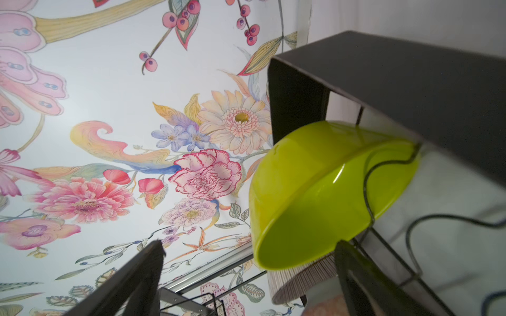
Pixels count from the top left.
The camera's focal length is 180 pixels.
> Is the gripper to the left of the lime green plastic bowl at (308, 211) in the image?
yep
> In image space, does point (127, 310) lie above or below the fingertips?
below
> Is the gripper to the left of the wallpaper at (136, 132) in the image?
nope
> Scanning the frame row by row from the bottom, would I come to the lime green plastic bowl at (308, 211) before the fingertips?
nope
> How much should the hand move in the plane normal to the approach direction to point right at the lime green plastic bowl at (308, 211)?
0.056 meters to the right and 0.027 meters down
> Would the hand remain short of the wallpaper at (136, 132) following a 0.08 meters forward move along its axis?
yep
